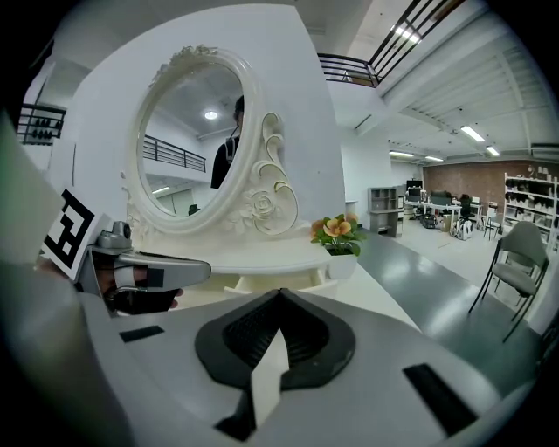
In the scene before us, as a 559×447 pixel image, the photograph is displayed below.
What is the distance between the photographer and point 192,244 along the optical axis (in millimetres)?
343

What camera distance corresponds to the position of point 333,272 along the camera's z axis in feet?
0.891

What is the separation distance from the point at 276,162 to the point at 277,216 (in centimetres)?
12.8

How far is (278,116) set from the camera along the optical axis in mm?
264

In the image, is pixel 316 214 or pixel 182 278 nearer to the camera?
pixel 182 278

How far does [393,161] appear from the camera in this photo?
2.772 m

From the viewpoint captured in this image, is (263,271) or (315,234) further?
(315,234)

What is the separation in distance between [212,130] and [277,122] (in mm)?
4676

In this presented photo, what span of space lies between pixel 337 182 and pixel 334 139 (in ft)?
0.400

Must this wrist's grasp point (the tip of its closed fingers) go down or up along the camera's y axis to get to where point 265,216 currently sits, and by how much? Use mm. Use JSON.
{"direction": "up", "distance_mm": 71}

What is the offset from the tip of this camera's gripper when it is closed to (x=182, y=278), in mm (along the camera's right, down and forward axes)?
(-95, 4, 6)

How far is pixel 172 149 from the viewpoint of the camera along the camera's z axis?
10.003 ft

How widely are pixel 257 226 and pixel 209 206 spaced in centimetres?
13.4

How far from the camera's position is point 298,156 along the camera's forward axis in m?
0.320

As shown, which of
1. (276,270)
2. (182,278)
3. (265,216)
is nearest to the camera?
(182,278)

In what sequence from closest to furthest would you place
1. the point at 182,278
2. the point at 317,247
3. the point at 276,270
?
the point at 182,278
the point at 276,270
the point at 317,247

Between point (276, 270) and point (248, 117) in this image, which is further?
point (248, 117)

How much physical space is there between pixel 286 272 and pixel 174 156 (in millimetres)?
4995

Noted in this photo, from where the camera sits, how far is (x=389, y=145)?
106.92 inches

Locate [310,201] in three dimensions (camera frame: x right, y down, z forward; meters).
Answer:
(0.080, -0.060, 0.345)

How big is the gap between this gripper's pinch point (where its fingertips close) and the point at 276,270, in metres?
0.100

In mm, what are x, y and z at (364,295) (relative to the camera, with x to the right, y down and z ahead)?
(164, 140, 214)

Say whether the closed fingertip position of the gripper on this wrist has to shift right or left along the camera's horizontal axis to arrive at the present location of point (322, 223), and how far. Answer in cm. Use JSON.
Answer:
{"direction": "right", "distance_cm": 10.3}

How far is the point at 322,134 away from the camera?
1.017ft

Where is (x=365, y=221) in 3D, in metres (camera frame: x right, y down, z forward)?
(2.007, -0.058, 2.816)

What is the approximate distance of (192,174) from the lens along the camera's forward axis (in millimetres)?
3931

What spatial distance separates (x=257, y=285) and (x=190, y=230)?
0.243 m
